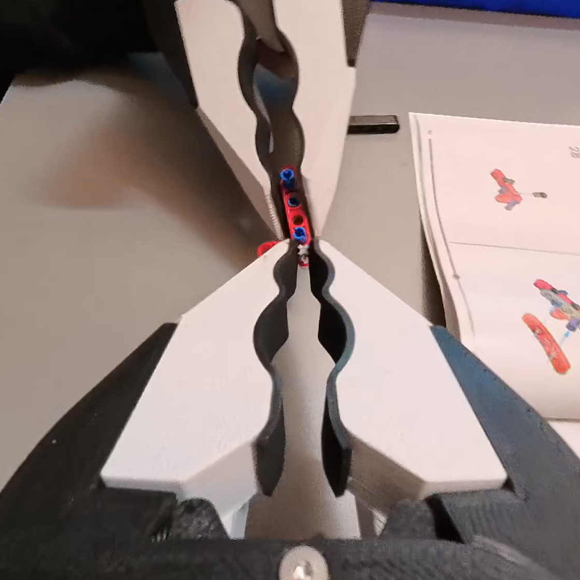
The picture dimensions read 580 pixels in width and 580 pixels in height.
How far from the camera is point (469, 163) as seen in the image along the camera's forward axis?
9.56 inches

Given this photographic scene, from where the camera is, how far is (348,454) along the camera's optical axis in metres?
0.070

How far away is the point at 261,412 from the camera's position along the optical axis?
0.244 feet

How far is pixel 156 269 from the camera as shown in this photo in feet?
0.669

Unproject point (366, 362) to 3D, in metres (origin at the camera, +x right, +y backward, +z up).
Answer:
(0.016, -0.084, -0.015)

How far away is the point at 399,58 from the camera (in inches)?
11.46

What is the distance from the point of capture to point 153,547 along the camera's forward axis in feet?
0.175

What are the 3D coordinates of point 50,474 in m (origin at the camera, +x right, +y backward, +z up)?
(-0.036, -0.065, -0.028)

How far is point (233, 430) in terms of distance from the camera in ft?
0.234

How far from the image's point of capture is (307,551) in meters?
0.053

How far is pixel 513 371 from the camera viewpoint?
160mm
